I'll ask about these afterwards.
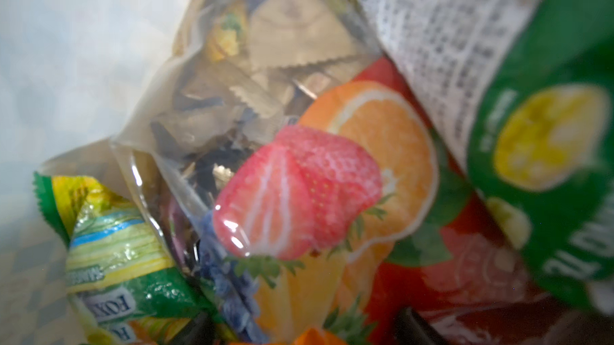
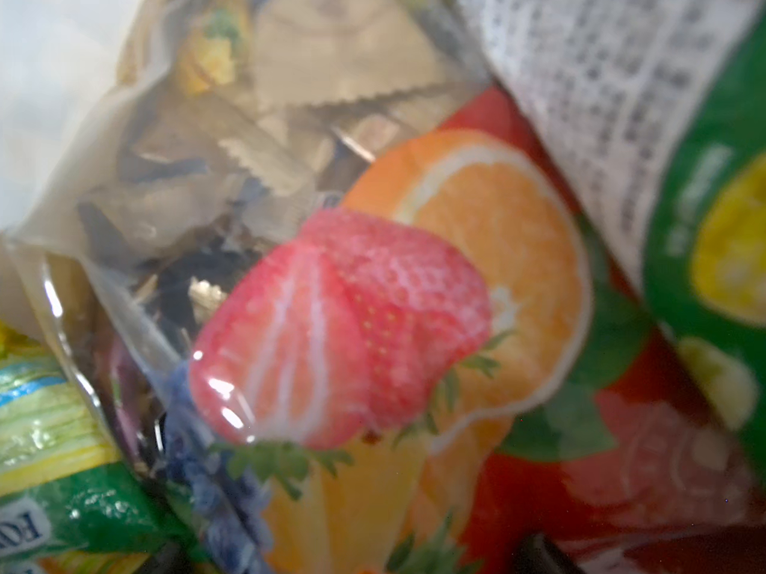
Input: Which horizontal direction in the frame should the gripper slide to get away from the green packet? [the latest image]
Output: right
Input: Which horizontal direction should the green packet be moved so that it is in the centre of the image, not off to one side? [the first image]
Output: right
